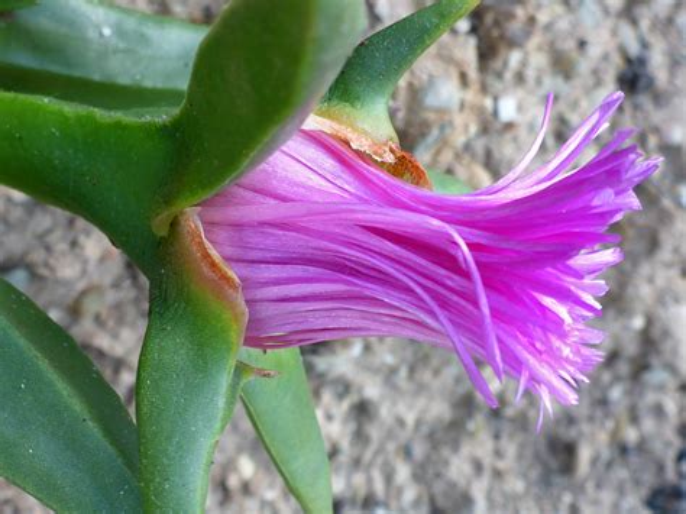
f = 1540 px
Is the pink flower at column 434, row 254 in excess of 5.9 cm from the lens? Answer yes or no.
yes
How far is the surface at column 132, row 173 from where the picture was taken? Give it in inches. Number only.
5.2
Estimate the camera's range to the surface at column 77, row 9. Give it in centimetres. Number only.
16.5
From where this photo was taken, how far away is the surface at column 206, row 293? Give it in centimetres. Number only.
13.2
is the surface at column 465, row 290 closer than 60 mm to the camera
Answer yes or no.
no
